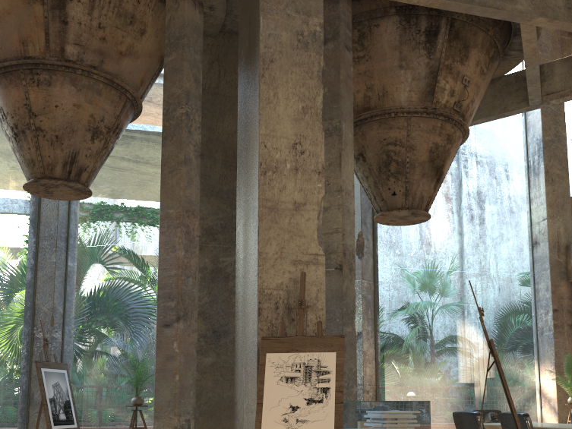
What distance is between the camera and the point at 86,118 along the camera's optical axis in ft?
27.4

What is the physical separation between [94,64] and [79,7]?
613 millimetres

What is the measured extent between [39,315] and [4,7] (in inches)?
187

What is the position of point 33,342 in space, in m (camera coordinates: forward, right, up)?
(10.53, -4.01, -2.02)

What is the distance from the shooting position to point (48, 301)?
10609 mm

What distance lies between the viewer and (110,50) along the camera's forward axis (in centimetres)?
835

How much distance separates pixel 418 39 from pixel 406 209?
222cm

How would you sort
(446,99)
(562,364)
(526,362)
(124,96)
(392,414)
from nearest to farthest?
1. (124,96)
2. (446,99)
3. (562,364)
4. (392,414)
5. (526,362)

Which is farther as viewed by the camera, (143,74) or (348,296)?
(143,74)

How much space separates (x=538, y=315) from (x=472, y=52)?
5981mm

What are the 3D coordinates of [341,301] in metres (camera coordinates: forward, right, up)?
(7.51, 0.63, -0.98)

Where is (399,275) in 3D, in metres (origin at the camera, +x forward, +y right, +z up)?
(52.54, 9.03, -4.80)

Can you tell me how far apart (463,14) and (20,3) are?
5.44 metres

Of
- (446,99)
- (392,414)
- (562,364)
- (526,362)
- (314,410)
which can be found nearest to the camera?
(314,410)

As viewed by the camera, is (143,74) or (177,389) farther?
(143,74)

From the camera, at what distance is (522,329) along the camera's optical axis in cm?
5259

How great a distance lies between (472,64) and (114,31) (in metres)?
4.70

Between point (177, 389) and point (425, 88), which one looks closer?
point (177, 389)

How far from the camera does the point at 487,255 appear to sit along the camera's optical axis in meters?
55.9

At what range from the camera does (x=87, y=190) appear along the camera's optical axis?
28.2 ft

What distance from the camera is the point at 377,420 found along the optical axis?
2923 centimetres

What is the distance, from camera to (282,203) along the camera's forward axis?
610 centimetres

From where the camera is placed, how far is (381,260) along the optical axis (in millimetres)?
51688
